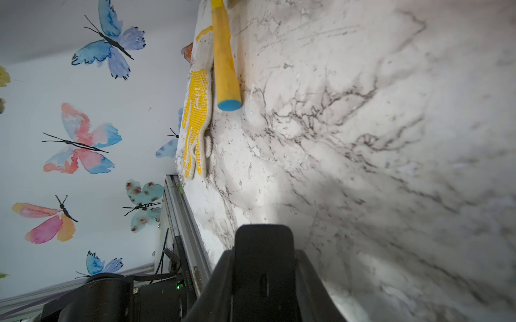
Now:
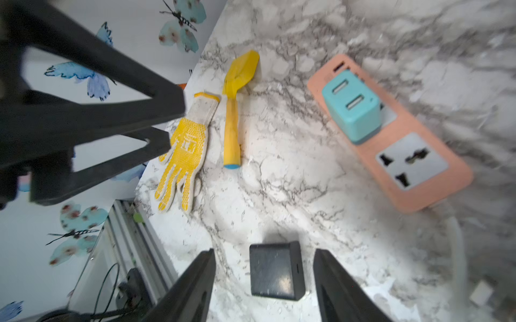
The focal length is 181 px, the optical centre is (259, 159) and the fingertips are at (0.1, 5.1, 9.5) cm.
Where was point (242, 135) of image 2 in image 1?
[241, 60]
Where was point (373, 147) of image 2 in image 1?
out of view
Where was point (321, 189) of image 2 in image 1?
[362, 91]
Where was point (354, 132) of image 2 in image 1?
out of view
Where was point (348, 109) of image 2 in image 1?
out of view
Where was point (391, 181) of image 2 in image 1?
out of view
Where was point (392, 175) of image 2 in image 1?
out of view
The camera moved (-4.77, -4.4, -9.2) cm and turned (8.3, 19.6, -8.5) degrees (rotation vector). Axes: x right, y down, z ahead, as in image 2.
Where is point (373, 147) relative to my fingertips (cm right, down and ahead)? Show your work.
Match in image 1: out of view, so can't triangulate
Estimated depth ≈ 15.8 cm
Right of the camera = (x - centre x) × depth / focal length = (373 - 259) × 15.8 / 181 = 10.0 cm
Down from the camera = (y - centre y) × depth / focal length = (147 - 159) × 15.8 / 181 = -1.0 cm
From the fingertips = (right, down, depth) - fingertips = (10.0, -1.0, 15.8) - (0.1, 5.1, 9.5) = (9.9, -6.1, 6.3) cm
Between the fingers? no
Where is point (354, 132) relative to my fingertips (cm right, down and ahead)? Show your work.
Match in image 1: out of view, so can't triangulate
Estimated depth ≈ 14.2 cm
Right of the camera = (x - centre x) × depth / focal length = (354 - 259) × 14.2 / 181 = 7.5 cm
Down from the camera = (y - centre y) × depth / focal length = (132 - 159) × 14.2 / 181 = -2.1 cm
From the fingertips = (right, down, depth) - fingertips = (7.5, -2.1, 14.2) - (0.1, 5.1, 9.5) = (7.4, -7.2, 4.7) cm
Between the fingers? no
